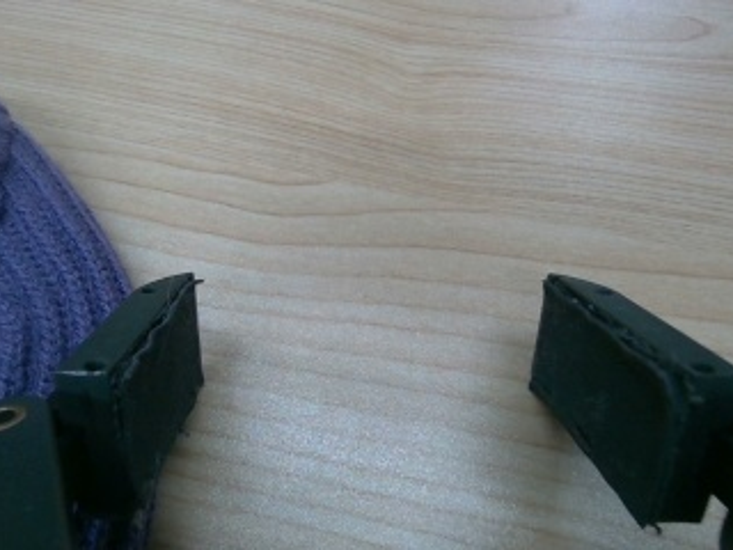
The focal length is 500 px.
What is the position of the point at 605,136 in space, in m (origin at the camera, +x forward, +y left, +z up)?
(0.143, -0.066, 0.038)

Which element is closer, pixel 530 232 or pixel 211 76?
pixel 530 232

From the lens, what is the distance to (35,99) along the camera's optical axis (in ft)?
0.456

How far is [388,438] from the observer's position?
9.9 cm

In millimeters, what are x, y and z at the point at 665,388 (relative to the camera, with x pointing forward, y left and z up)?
(64, -36, -14)

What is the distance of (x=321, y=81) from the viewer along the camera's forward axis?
0.148 meters

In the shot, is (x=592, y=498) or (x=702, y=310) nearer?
(x=592, y=498)

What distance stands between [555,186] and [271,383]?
8.8cm

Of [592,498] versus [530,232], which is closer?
[592,498]

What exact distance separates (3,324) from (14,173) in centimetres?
3.5

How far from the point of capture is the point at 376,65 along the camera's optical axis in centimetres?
15.3

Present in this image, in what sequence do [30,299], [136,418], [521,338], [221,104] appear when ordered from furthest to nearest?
[221,104] → [521,338] → [30,299] → [136,418]

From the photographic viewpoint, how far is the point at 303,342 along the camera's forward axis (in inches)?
4.23

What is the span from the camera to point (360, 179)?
13.1cm

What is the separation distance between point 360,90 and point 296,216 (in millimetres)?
49

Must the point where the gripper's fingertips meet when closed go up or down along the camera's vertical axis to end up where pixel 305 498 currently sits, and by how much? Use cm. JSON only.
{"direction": "down", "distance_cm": 3.5}

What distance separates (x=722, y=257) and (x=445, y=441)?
82 mm

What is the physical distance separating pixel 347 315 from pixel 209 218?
0.043 meters

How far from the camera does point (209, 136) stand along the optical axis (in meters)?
0.135

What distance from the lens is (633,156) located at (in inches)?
5.50

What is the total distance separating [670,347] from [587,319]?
0.012 m

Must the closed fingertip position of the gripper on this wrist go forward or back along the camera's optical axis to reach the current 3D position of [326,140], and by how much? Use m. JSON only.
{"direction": "forward", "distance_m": 0.024}

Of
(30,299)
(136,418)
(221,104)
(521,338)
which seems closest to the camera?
(136,418)

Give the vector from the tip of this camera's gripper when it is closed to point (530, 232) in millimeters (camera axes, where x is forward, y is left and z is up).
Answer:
(13, -41, 17)

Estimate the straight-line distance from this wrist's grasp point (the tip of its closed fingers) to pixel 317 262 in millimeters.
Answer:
15

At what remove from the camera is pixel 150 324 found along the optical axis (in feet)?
0.227

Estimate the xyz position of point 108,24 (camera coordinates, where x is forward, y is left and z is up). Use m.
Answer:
(0.157, 0.085, 0.083)
